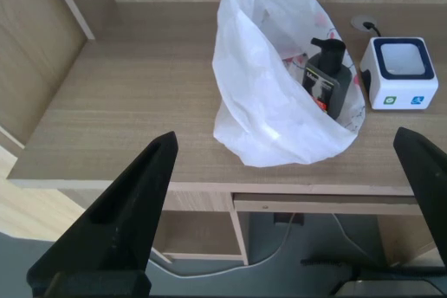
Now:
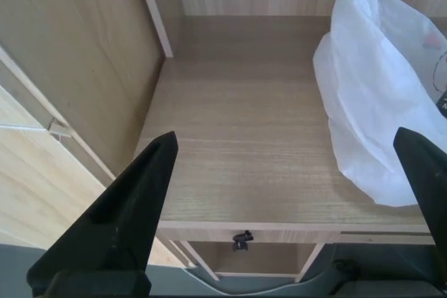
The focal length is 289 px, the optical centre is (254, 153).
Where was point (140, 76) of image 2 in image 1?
[56, 55]
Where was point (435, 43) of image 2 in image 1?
[322, 22]
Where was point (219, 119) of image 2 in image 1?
[123, 94]
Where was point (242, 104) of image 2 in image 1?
[148, 80]
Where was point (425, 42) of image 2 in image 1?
[315, 20]
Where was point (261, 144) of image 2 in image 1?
[156, 114]
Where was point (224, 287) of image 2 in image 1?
[178, 270]
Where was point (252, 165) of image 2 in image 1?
[143, 133]
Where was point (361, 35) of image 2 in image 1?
[229, 10]
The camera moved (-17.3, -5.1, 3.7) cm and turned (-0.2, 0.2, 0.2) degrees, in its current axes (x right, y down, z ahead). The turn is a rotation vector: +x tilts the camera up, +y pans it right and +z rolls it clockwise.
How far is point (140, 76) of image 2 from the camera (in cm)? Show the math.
Same point in image 1: (56, 55)
Lens distortion: small
Without the rotation = (56, 55) rotated by (0.2, -0.2, -0.2) degrees = (54, 54)
Shift in x = 54 − 140 = -86 px
Pixels from centre = 54 − 254 = -200 px
Depth = (focal length × move right − pixels from centre × move ahead) ÷ shift = (289 × (-17.3) − (-200) × 3.7) ÷ (-86) = (-4999.7 − (-740)) ÷ (-86) = -4259.7 ÷ (-86) = 49.5 cm
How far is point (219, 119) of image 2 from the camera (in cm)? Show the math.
Same point in image 1: (123, 94)
Lens distortion: small
Without the rotation = (123, 94) rotated by (0.2, -0.2, -0.2) degrees = (121, 93)
Shift in x = 121 − 219 = -98 px
Pixels from centre = 121 − 254 = -133 px
Depth = (focal length × move right − pixels from centre × move ahead) ÷ shift = (289 × (-17.3) − (-133) × 3.7) ÷ (-98) = (-4999.7 − (-492.1)) ÷ (-98) = -4507.6 ÷ (-98) = 46.0 cm
